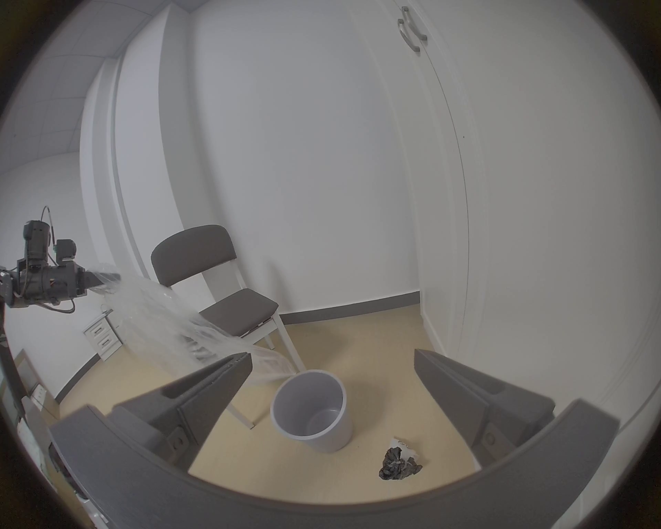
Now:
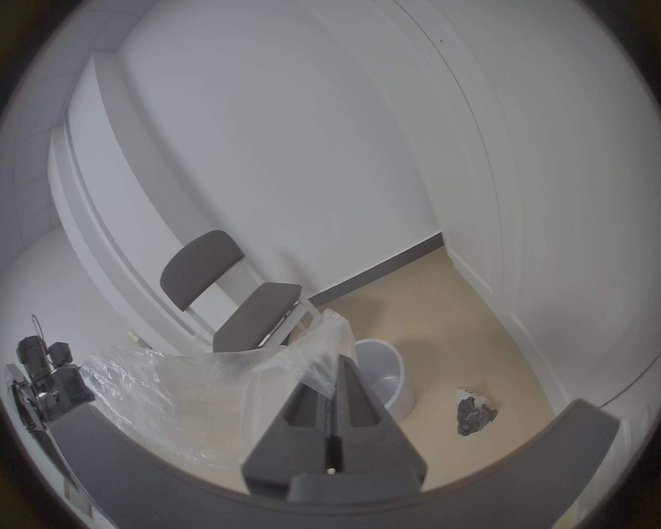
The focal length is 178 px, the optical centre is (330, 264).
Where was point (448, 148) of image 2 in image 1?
[440, 226]
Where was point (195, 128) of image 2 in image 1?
[232, 124]
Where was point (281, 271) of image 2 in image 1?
[265, 283]
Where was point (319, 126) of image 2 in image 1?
[341, 164]
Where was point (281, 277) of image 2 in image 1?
[263, 288]
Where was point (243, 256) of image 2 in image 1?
[234, 257]
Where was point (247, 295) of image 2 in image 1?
[226, 294]
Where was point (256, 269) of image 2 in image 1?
[242, 273]
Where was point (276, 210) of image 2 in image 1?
[278, 226]
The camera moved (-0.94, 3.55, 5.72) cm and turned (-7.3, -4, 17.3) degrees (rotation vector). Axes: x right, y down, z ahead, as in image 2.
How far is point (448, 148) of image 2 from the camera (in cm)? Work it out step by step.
Match in image 1: (440, 226)
Lens distortion: too large to triangulate
Depth by eye: about 33.7 cm
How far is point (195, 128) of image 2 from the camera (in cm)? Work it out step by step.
Match in image 1: (232, 124)
Lens distortion: too large to triangulate
Depth by eye: about 66.4 cm
